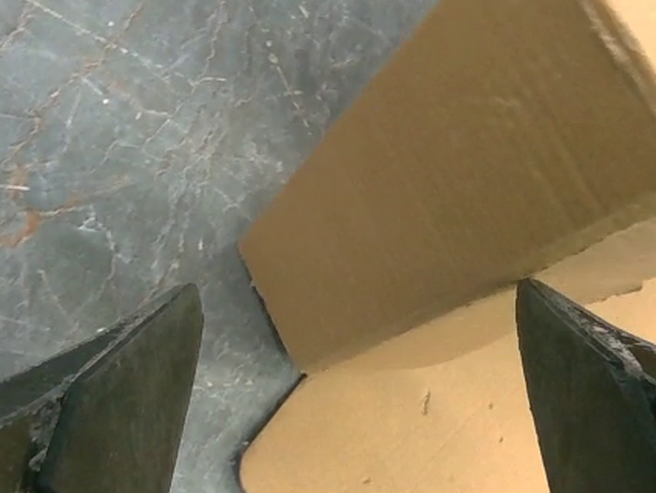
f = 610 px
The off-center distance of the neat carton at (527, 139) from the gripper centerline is 3.7 centimetres right.
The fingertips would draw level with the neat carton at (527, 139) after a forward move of 1.0 centimetres.
